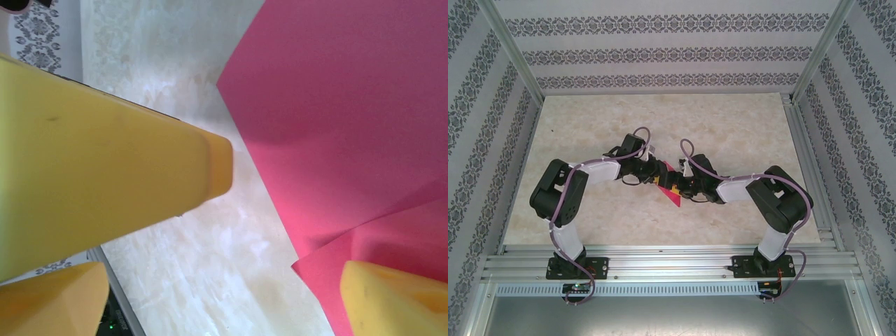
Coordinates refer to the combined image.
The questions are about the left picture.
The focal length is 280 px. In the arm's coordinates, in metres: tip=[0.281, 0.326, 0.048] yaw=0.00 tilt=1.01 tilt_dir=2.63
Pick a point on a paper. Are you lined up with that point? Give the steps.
Paper: at (336, 105)
Going straight down, the gripper lands at: (305, 251)
Gap right in the image ≈ 0.016 m
Gap up in the image ≈ 0.059 m
Image right, in the arm's axes = (cos(yaw), sin(yaw)) = (cos(0.00), sin(0.00)) = (1.000, 0.000)
Image up, in the arm's axes = (-sin(yaw), cos(yaw)) = (0.000, 1.000)
Move = gap right · image right + gap up · image up = 0.016 · (1.000, 0.000) + 0.059 · (0.000, 1.000) = (0.016, 0.059) m
Target = tip + move = (0.281, 0.326) + (0.016, 0.059) = (0.297, 0.385) m
Distance to move = √(0.016² + 0.059²) = 0.061 m
Lined up (within 0.02 m)? 0.061 ≥ 0.02, so no
